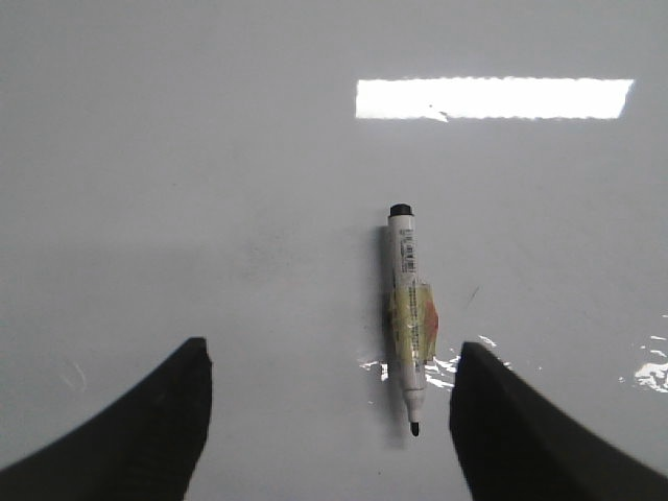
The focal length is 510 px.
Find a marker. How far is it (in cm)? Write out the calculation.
Position in the image: (413, 312)
Endpoints: (407, 204), (420, 420)
Size in the image = sqrt((420 - 407)**2 + (420 - 204)**2) = 216 px
Actual size ~ 12.2 cm
Depth = focal length * actual size / size in the image = 510 * 12.2 / 216 = 28.8 cm
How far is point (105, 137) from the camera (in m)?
0.322
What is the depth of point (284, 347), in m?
0.310
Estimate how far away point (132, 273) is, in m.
0.310
